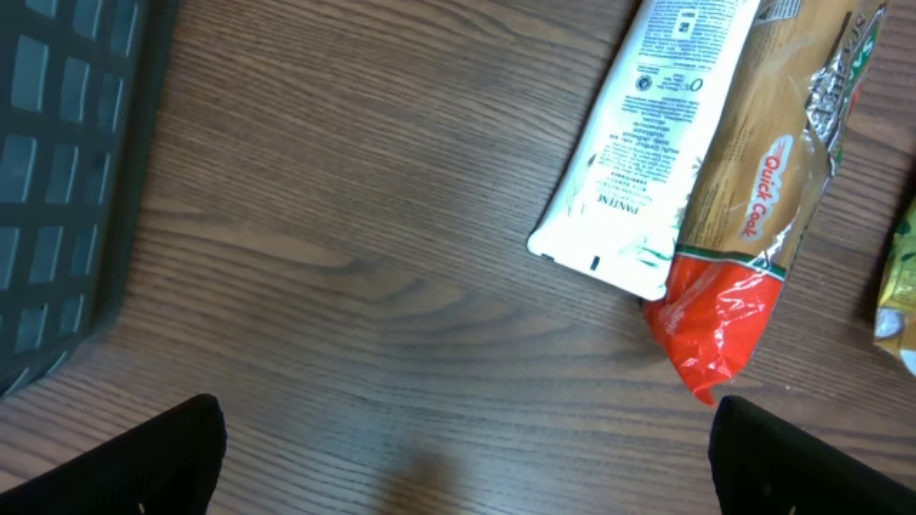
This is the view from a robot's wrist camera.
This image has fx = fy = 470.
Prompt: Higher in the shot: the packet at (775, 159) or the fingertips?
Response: the packet at (775, 159)

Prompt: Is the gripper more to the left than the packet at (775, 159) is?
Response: yes

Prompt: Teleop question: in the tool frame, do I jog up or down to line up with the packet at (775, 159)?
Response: up

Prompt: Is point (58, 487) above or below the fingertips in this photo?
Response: below

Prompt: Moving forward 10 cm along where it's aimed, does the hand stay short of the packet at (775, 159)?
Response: yes

